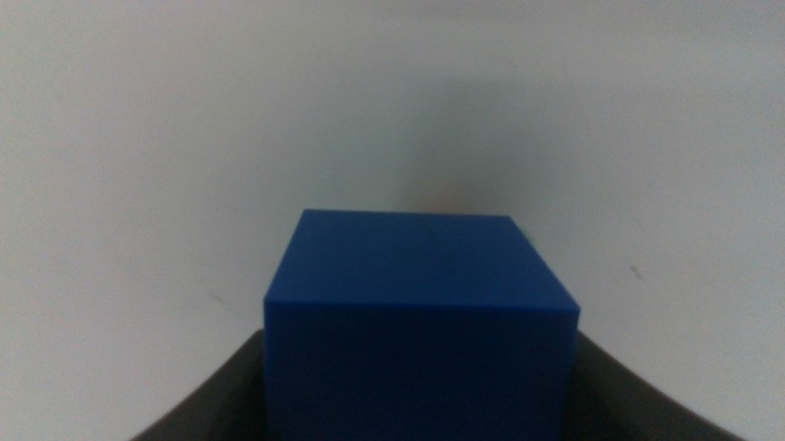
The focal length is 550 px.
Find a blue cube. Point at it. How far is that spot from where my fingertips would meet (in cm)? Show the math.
Where the fingertips would meet: at (410, 365), depth ≈ 11.9 cm
Blue cube: at (421, 308), depth ≈ 11.2 cm
Forward = object depth - fingertip depth = 11.2 - 11.9 = -0.7 cm
Right of the fingertips ≈ 0.2 cm
Down from the fingertips ≈ -1.3 cm
Straight-line distance = √(forward² + right² + down²) = √((-0.7)² + 0.2² + (-1.3)²) = 1.5 cm
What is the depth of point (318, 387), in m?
0.108
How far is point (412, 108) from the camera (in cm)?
31.6
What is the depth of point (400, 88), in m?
0.315
